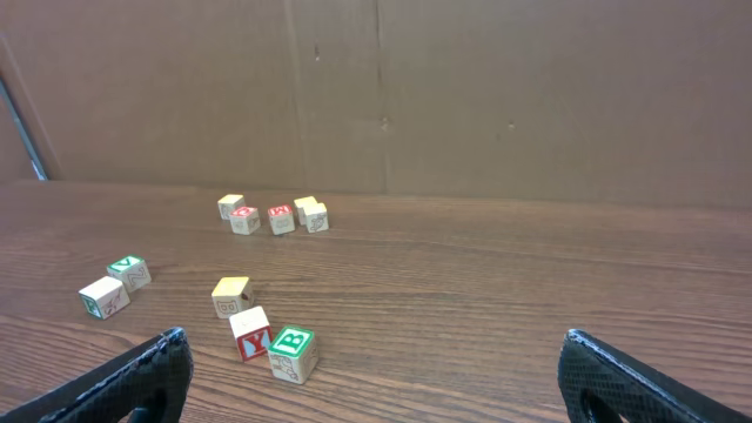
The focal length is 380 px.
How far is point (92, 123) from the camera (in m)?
0.78
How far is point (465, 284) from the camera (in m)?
0.41
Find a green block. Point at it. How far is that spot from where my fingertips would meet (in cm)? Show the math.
Where the fingertips would meet: at (371, 349), depth ≈ 9.5 cm
Green block: at (290, 342), depth ≈ 31.6 cm
Forward = object depth − fingertip depth = 31.6 − 9.5 = 22.1 cm
Right of the fingertips ≈ -6.8 cm
Down from the fingertips ≈ 7.5 cm
Distance = √(forward² + right² + down²) = √(22.1² + (-6.8)² + 7.5²) = 24.3 cm
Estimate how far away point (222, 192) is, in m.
0.72
